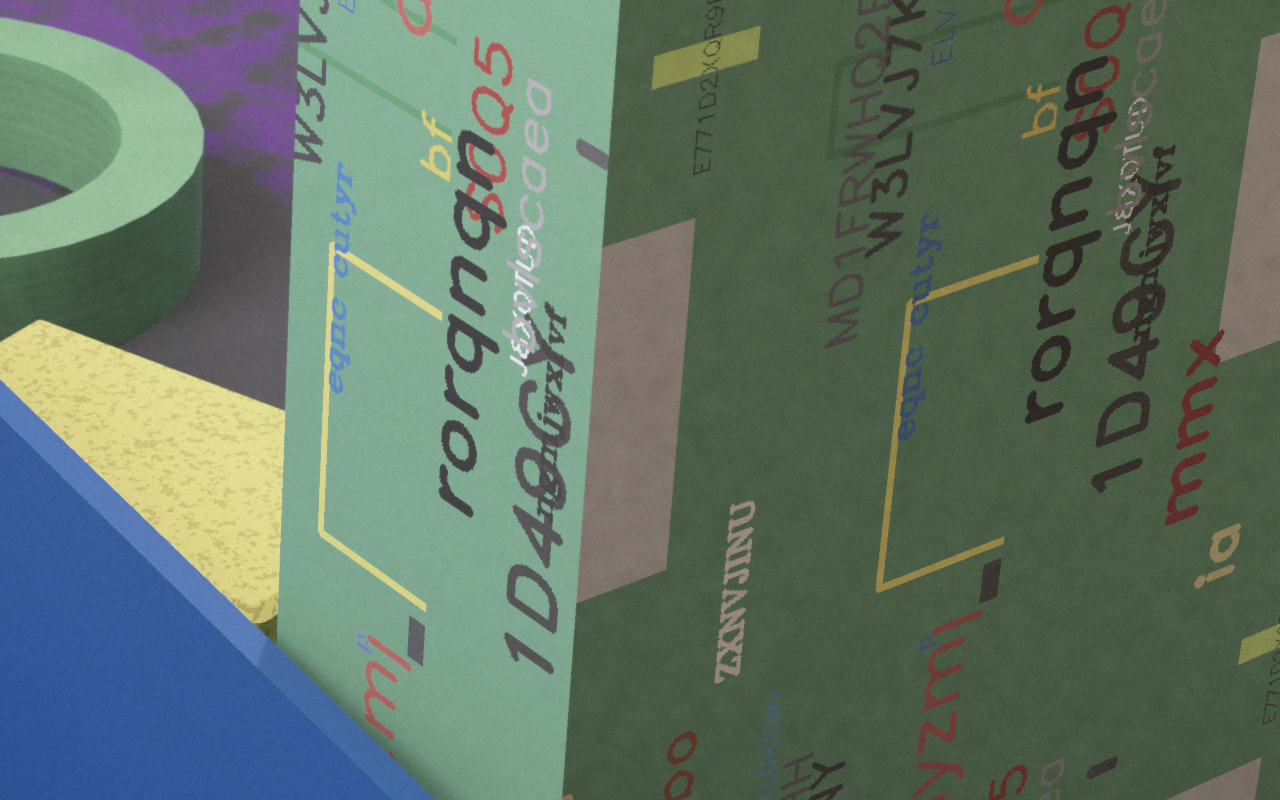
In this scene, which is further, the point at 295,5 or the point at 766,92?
the point at 295,5

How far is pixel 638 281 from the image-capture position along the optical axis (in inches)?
21.75

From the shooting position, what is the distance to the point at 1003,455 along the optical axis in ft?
2.01

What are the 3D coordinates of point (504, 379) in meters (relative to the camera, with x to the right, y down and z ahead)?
(-0.017, -0.002, 0.569)

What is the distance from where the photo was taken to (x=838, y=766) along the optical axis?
0.62m

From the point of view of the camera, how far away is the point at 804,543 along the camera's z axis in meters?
0.59

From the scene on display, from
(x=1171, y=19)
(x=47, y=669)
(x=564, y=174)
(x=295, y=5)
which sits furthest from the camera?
(x=295, y=5)

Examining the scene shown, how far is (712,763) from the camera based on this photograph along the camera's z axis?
1.969 ft

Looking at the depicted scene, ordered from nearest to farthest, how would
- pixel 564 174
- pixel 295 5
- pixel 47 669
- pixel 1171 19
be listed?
pixel 564 174
pixel 1171 19
pixel 47 669
pixel 295 5

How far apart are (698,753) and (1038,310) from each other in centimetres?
7.3

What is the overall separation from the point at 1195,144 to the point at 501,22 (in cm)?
11.0

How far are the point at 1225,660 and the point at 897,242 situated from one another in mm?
116

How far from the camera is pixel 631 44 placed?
53.5 cm

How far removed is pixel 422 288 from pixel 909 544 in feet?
0.25

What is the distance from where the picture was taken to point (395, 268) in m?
0.58

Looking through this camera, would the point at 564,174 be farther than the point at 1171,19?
No

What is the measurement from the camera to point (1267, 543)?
66.2 centimetres

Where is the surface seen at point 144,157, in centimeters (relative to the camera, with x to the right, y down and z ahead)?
(-9.1, -4.5, 85.5)

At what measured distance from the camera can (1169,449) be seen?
63.7 centimetres

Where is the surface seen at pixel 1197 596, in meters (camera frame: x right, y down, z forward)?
(0.079, 0.028, 0.656)

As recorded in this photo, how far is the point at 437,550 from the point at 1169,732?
0.13 m
